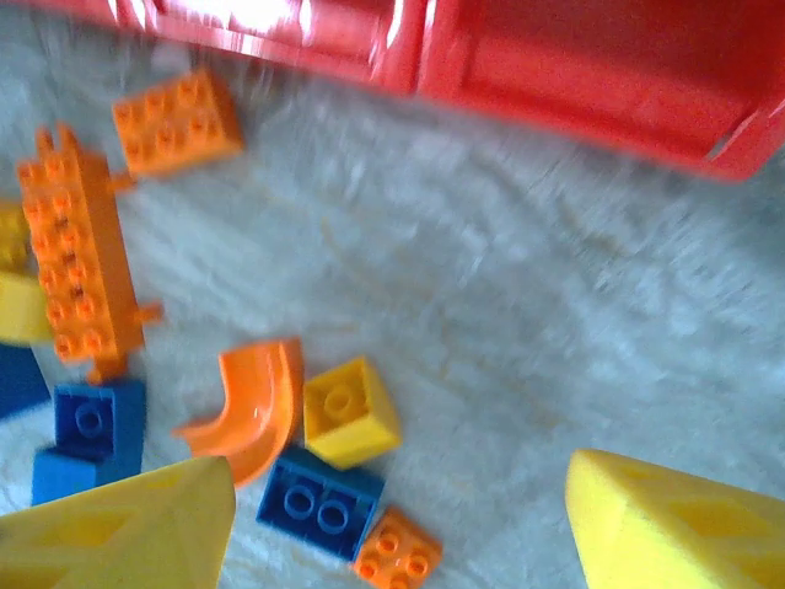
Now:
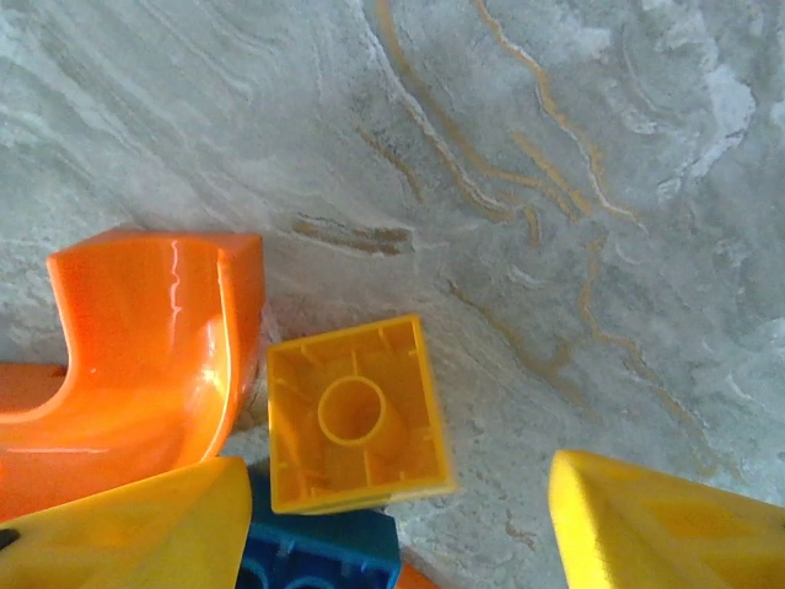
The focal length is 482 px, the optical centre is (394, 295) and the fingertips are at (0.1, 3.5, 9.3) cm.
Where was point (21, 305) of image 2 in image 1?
[201, 387]
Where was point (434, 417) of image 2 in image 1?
[373, 396]
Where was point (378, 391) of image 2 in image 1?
[347, 391]
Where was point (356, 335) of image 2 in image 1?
[337, 371]
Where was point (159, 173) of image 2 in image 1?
[254, 316]
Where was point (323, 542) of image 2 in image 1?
[344, 485]
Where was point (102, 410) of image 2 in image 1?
[237, 427]
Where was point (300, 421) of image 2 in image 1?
[318, 414]
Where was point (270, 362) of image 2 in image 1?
[304, 390]
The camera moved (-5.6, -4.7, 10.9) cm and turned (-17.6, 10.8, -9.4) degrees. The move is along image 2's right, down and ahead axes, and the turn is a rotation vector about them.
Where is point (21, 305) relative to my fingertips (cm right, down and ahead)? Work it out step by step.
Same point in image 1: (201, 387)
Lens distortion: small
Corrected for the turn = (201, 387) rotated by (17.6, -10.8, 9.4) degrees = (84, 195)
Shift in y = 195 - 305 = -110 px
Pixels from centre = 195 - 295 = -100 px
Depth = (focal length * move down - pixels from centre * move ahead) / shift = (482 * (-4.7) - (-100) * 10.9) / (-110) = (-2265.4 - (-1090)) / (-110) = -1175.4 / (-110) = 10.7 cm
Right of the camera = (x - centre x) * depth / focal length = (21 - 394) * 10.7 / 482 = -8.3 cm
Down from the camera = (y - centre y) * depth / focal length = (305 - 295) * 10.7 / 482 = 0.2 cm
Offset = (right, down, depth) - fingertips = (-8.3, 0.2, 10.7) - (0.1, 3.5, 9.3) = (-8.4, -3.3, 1.4) cm
Between the fingers? no
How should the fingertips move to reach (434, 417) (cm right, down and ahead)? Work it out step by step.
Same point in image 1: (373, 396)
Lens distortion: small
Corrected for the turn = (373, 396) rotated by (17.6, -10.8, 9.4) degrees = (277, 235)
Shift in y = 235 - 417 = -182 px
Pixels from centre = 235 - 295 = -60 px
Depth = (focal length * move down - pixels from centre * move ahead) / shift = (482 * (-4.7) - (-60) * 10.9) / (-182) = (-2265.4 - (-654)) / (-182) = -1611.4 / (-182) = 8.9 cm
Right of the camera = (x - centre x) * depth / focal length = (434 - 394) * 8.9 / 482 = 0.7 cm
Down from the camera = (y - centre y) * depth / focal length = (417 - 295) * 8.9 / 482 = 2.3 cm
Offset = (right, down, depth) - fingertips = (0.7, 2.3, 8.9) - (0.1, 3.5, 9.3) = (0.6, -1.2, -0.4) cm
Between the fingers? maybe
